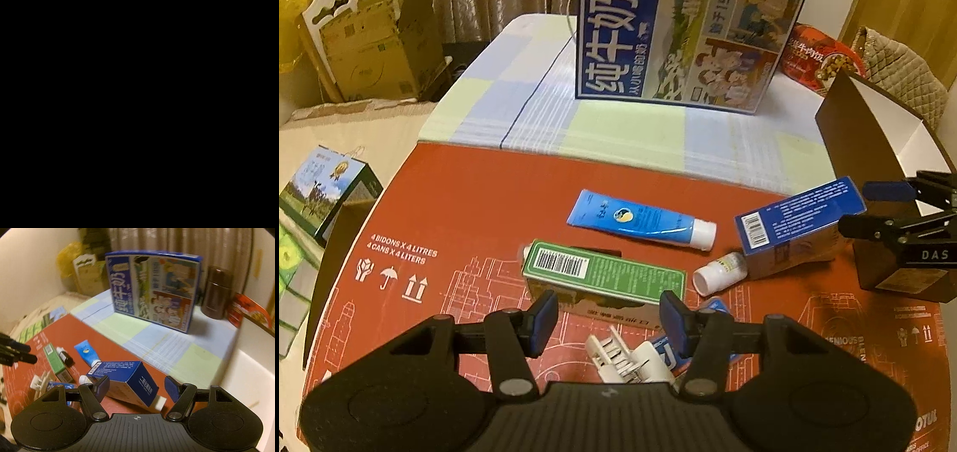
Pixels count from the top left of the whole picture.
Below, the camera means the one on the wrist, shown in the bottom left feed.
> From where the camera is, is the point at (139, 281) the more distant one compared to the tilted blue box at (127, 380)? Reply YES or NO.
YES
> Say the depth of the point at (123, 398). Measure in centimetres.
19.6cm
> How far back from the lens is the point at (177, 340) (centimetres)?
35.6cm
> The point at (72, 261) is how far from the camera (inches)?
43.3in
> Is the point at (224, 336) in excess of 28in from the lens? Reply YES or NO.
NO
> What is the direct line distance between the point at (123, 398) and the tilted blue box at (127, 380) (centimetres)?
6.0cm
